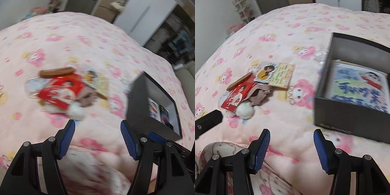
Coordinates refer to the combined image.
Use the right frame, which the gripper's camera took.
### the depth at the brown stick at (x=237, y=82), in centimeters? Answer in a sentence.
Along the camera's viewing axis, the brown stick at (x=237, y=82) is 32 centimeters out.

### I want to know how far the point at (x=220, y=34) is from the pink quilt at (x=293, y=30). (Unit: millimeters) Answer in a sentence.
The actual distance between the point at (x=220, y=34) and the pink quilt at (x=293, y=30) is close to 1944 millimeters.

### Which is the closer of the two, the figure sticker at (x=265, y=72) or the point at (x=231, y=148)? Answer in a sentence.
Of the figure sticker at (x=265, y=72) and the point at (x=231, y=148), the shallower in depth is the point at (x=231, y=148).

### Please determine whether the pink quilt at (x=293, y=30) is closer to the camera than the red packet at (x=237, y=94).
nope

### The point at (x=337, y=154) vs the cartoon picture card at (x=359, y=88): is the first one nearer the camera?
yep

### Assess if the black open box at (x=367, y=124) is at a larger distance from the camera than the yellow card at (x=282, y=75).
nope

